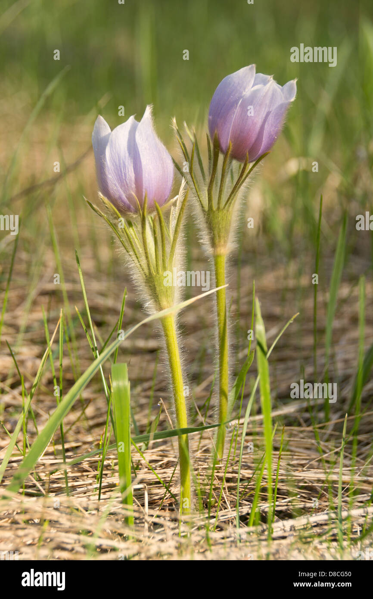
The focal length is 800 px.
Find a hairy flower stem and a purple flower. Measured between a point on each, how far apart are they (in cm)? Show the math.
Hairy flower stem: pixel (221, 349), depth: about 34.6 cm
Purple flower: pixel (132, 163), depth: about 30.2 cm
Gap in the image plane: about 8.1 cm
Depth gap = 34.6 - 30.2 = 4.4 cm
Total distance = sqrt(gap in the image plane^2 + depth gap^2) = sqrt(8.1^2 + 4.4^2) = 9.2 cm
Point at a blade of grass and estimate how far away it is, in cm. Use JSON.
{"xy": [72, 400], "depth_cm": 29.1}
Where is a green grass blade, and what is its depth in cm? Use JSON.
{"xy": [264, 399], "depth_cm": 28.5}
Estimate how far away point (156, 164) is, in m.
0.304
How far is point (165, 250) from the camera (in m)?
0.311
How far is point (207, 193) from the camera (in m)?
0.327
